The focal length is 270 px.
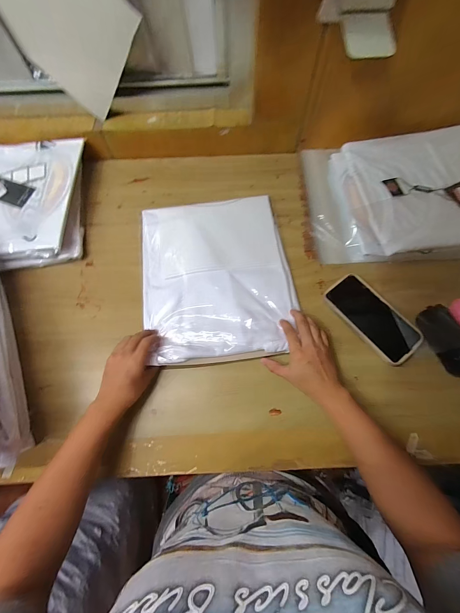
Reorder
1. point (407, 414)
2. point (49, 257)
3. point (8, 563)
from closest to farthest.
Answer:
point (8, 563)
point (407, 414)
point (49, 257)

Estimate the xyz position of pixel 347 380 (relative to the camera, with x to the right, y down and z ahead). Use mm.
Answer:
(186, 118, 429)

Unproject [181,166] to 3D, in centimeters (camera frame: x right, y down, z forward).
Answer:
(-10.7, -30.7, 59.2)

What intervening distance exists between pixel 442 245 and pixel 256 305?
1.113ft

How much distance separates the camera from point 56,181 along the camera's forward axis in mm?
514

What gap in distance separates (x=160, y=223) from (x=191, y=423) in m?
0.358

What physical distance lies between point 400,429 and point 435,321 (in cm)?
18.3

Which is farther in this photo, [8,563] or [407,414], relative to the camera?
[407,414]

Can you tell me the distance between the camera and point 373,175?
503mm

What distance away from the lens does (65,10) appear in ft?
1.360

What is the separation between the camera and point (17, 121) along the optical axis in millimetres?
557

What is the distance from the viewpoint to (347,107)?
0.520 metres

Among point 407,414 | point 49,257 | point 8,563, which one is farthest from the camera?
point 49,257

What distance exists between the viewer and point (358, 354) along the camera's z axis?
43.4cm

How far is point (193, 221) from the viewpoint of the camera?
503 millimetres

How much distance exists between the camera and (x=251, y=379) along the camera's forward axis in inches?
16.73

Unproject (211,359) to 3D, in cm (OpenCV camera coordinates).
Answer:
(-2.9, 8.3, 42.0)

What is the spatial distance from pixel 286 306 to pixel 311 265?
0.336 ft

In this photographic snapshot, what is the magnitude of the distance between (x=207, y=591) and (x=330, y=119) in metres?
0.707

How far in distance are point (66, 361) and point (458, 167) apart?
0.779 m

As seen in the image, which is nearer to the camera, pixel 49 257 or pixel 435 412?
pixel 435 412

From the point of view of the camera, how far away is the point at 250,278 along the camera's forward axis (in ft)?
1.547
